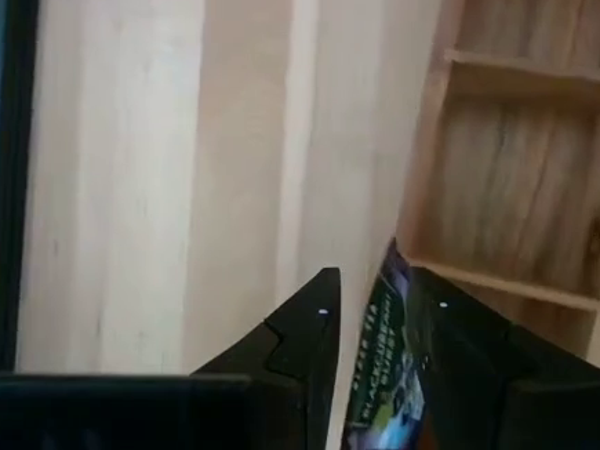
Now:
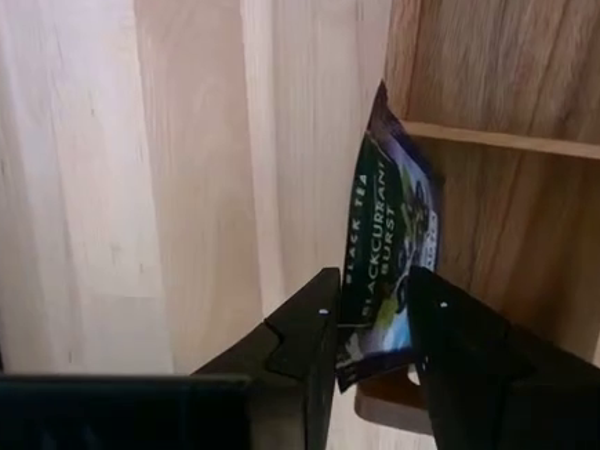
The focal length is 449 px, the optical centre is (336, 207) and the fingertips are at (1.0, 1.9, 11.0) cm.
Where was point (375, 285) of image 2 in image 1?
[375, 392]
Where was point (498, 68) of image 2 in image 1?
[488, 217]
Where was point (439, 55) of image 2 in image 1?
[441, 203]
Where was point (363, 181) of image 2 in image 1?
[373, 310]
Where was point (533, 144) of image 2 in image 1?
[511, 286]
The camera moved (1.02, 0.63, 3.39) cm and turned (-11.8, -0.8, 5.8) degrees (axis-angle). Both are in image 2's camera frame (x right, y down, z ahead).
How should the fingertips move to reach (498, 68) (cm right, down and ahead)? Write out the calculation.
In image 1: (488, 217)
Lens distortion: small
With the camera's turn undone = (488, 217) rotated by (11.8, 0.8, -5.8) degrees = (494, 107)
Shift in y = 107 - 68 = 39 px
Pixels from centre = 107 - 207 = -100 px
Depth = (focal length · move down - pixels from centre · move ahead) / shift = (449 · 0.63 - (-100) · 3.39) / 39 = (282.87 - (-339)) / 39 = 621.87 / 39 = 15.9 cm
Right of the camera = (x - centre x) · depth / focal length = (498 - 336) · 15.9 / 449 = 5.7 cm
Down from the camera = (y - centre y) · depth / focal length = (68 - 207) · 15.9 / 449 = -4.9 cm
From the fingertips = (right, down, depth) - fingertips = (5.7, -4.9, 15.9) - (1.0, 1.9, 11.0) = (4.7, -6.8, 4.9) cm
Between the fingers? no
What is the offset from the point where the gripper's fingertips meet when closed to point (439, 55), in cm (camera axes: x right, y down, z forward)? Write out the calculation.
In image 1: (441, 203)
Lens distortion: small
With the camera's turn undone = (441, 203) rotated by (11.8, 0.8, -5.8) degrees = (445, 98)
Shift in y = 98 - 55 = 43 px
Pixels from centre = 98 - 207 = -109 px
Depth = (focal length · move down - pixels from centre · move ahead) / shift = (449 · 0.63 - (-109) · 3.39) / 43 = (282.87 - (-369.51)) / 43 = 652.38 / 43 = 15.2 cm
Right of the camera = (x - centre x) · depth / focal length = (439 - 336) · 15.2 / 449 = 3.5 cm
Down from the camera = (y - centre y) · depth / focal length = (55 - 207) · 15.2 / 449 = -5.1 cm
From the fingertips = (right, down, depth) - fingertips = (3.5, -5.1, 15.2) - (1.0, 1.9, 11.0) = (2.5, -7.0, 4.2) cm
Between the fingers? no
